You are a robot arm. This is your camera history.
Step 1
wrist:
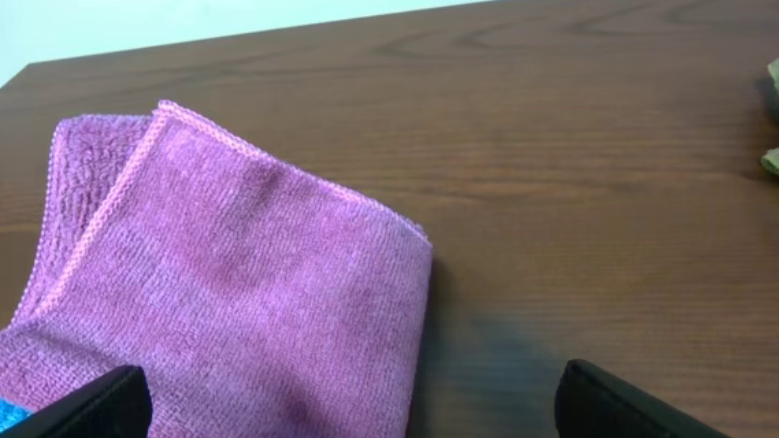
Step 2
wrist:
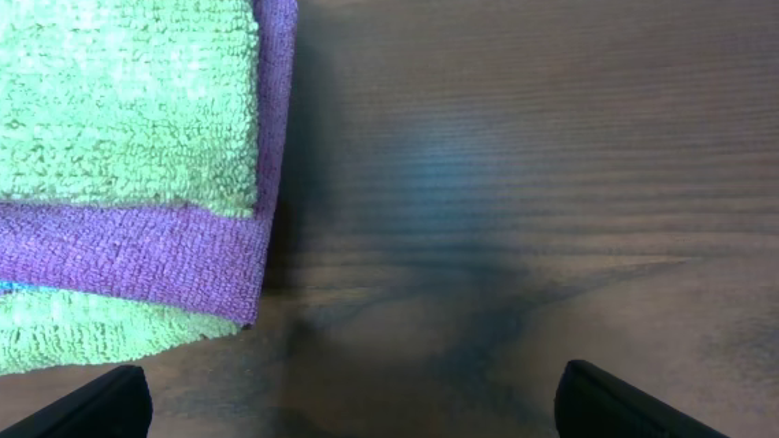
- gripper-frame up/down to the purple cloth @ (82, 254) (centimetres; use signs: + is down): -1.1
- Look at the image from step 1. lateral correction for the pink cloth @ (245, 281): left
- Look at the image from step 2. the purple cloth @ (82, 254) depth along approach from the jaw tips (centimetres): 3.7
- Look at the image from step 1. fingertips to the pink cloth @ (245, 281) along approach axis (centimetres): 7.6
